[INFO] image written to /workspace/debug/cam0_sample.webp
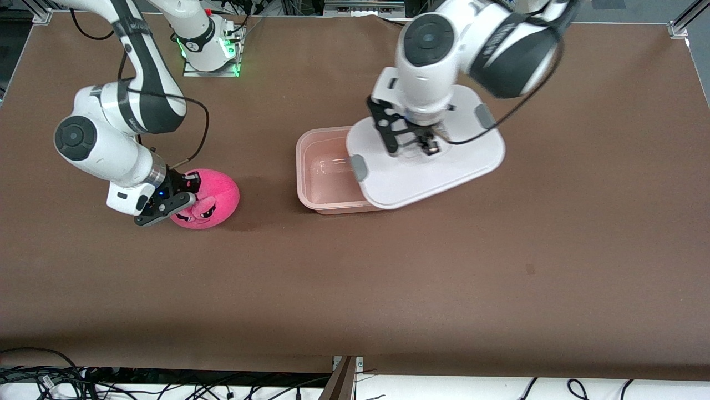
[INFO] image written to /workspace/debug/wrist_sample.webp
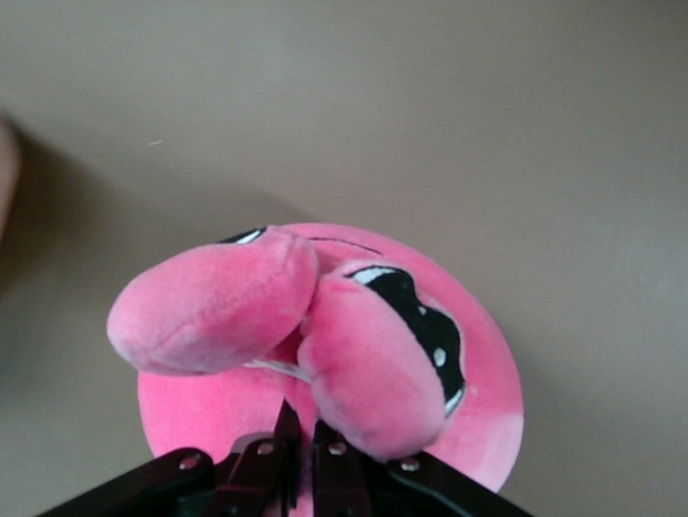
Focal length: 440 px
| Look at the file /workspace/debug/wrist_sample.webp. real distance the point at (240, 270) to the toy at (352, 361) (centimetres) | 3.8 |
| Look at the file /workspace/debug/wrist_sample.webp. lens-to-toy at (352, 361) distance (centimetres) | 11.1 |
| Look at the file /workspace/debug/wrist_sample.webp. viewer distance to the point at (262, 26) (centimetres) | 31.6 |
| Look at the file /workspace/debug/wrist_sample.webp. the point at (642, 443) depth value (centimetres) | 33.8 |
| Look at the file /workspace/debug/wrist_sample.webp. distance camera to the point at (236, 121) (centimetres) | 32.7 |
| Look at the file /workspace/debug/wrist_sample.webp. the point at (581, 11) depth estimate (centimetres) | 29.8 |
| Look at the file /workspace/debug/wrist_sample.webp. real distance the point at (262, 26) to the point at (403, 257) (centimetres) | 23.7 |
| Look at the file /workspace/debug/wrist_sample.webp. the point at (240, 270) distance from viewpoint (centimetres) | 11.5 |
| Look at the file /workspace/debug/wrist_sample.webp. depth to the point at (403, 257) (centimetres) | 17.1 |
